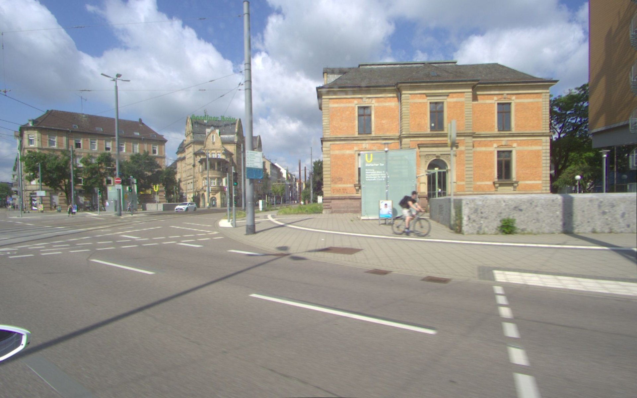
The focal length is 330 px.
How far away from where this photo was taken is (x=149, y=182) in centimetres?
6817

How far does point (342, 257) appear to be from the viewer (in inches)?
364

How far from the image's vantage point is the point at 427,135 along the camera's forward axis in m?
28.1

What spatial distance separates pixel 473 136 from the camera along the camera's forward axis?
94.3 feet

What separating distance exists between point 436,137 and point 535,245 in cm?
2002

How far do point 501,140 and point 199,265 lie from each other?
2896 cm

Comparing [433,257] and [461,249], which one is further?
[461,249]

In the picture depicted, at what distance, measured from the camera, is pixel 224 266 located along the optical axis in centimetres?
802

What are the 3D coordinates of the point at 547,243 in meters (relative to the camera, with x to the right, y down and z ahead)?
(7.12, 1.14, 10.14)

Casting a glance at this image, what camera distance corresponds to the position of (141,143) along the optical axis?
244 feet

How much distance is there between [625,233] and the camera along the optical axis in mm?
11487

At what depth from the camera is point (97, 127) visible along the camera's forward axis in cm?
6921

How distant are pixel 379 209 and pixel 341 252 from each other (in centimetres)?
748

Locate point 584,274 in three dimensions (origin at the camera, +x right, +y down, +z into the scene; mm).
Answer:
(5439, 1371, 6679)

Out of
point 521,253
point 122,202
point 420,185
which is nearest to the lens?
point 521,253

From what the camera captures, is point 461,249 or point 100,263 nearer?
point 100,263

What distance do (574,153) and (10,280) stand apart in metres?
76.7

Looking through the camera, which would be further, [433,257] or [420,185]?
[420,185]

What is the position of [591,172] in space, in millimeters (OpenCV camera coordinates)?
(28739, -3255, 34382)

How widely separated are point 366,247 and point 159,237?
29.6 feet

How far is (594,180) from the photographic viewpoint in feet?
116

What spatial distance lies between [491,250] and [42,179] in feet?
238

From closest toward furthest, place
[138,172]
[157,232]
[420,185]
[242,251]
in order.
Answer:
[242,251] → [157,232] → [420,185] → [138,172]
